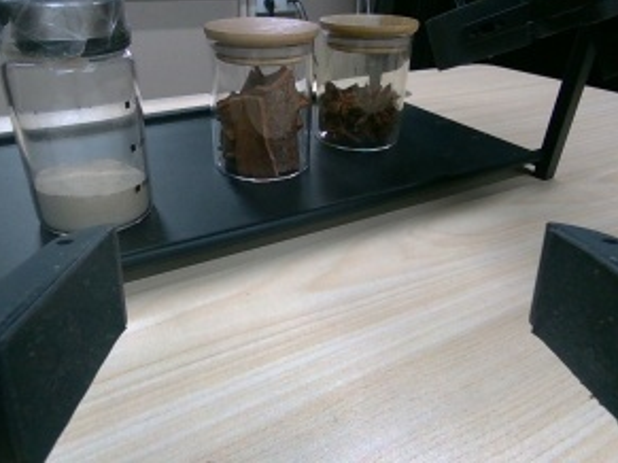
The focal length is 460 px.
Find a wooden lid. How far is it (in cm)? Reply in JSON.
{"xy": [243, 32], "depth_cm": 24.6}
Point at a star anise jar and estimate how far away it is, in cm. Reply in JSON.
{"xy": [262, 105], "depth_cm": 26.4}
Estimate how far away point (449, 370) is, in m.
0.171
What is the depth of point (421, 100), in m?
0.500
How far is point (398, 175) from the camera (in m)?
0.300
